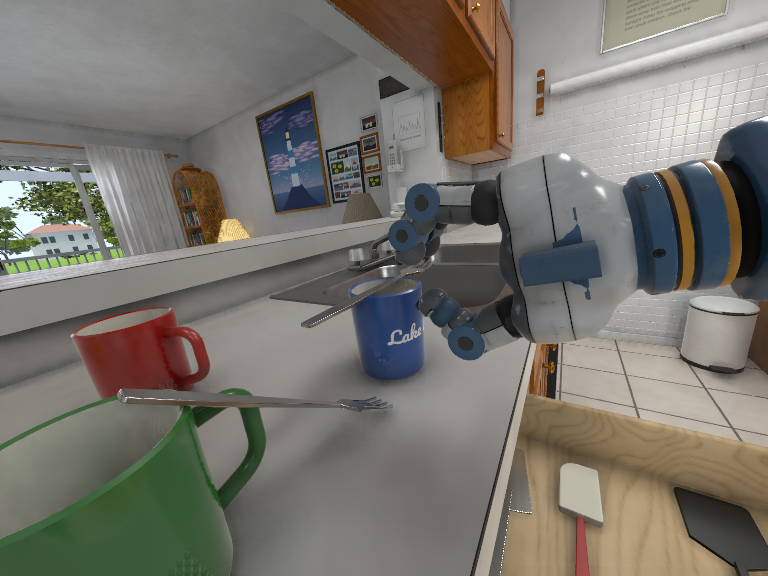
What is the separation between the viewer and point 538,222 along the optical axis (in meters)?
0.141

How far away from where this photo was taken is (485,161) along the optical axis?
2.088 metres

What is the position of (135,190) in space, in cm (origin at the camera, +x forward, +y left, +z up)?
(391.2, 346.0, 135.7)

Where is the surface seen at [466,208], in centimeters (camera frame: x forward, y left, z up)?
(15.8, -4.6, 4.5)

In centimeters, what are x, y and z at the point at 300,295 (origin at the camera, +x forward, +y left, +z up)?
(66.9, 19.9, -1.8)

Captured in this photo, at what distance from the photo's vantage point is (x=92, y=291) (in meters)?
0.430

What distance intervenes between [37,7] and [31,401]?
2.905 meters

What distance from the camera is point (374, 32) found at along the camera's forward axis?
3.379 feet

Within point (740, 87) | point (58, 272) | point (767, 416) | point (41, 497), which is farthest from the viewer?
point (740, 87)

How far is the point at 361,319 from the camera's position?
11.22 inches

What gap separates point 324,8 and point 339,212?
241.2 centimetres

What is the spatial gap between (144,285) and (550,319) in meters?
0.601

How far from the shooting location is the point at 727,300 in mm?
1518

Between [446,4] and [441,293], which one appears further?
[446,4]

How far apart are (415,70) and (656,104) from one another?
140.6cm

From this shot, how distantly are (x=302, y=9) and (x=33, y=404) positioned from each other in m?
1.147

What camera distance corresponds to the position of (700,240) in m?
0.112

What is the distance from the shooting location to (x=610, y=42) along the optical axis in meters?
1.611

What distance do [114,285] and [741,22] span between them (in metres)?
2.686

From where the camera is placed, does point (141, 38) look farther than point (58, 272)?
Yes

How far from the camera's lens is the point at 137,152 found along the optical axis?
3.913m

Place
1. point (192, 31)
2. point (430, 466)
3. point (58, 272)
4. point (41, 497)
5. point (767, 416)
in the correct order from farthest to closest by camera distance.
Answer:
point (192, 31) → point (767, 416) → point (58, 272) → point (430, 466) → point (41, 497)

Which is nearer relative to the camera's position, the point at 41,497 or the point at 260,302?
the point at 41,497
